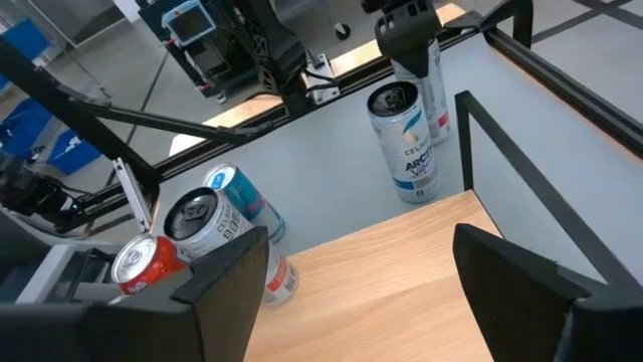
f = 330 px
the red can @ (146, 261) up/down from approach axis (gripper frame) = down: 13 centimetres
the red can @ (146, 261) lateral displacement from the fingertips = left: 18 centimetres
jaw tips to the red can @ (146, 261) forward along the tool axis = 17 centimetres
